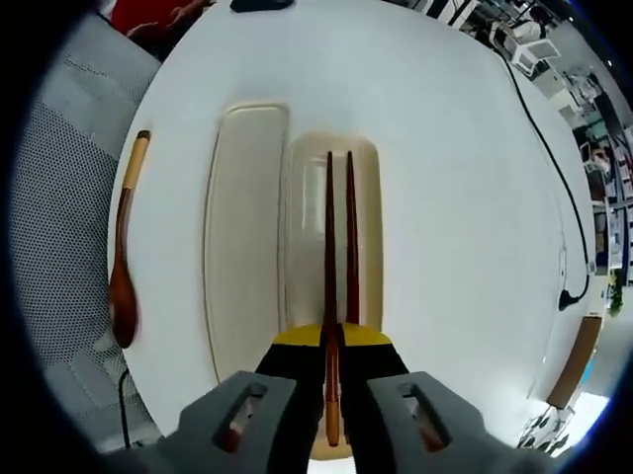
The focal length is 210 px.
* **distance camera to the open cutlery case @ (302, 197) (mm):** 131
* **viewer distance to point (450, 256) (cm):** 14.2
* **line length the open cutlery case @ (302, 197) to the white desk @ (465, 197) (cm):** 13.5
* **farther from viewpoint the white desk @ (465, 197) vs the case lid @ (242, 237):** white desk
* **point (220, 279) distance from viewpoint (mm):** 120
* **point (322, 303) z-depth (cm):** 12.3
